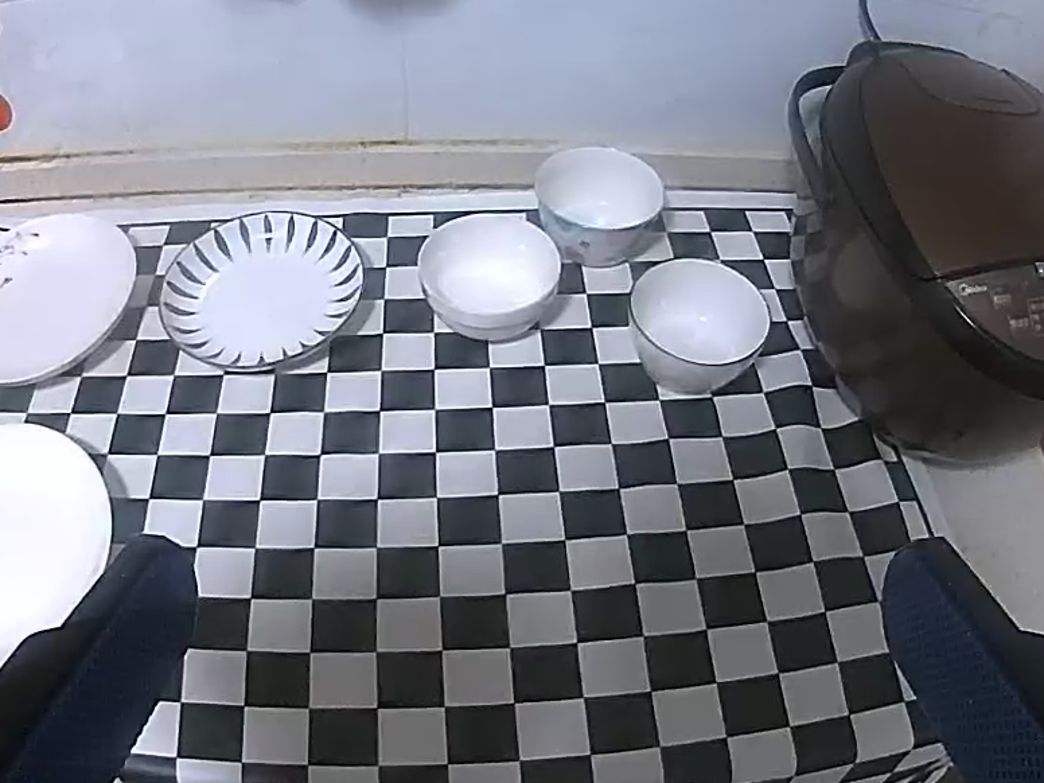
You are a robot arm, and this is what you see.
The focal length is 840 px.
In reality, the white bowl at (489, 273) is 11.4 centimetres wide.
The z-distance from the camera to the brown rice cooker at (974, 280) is 48.8 centimetres.
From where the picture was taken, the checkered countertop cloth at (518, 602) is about 53.3 centimetres away.
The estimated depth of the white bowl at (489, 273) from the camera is 70.2 centimetres.
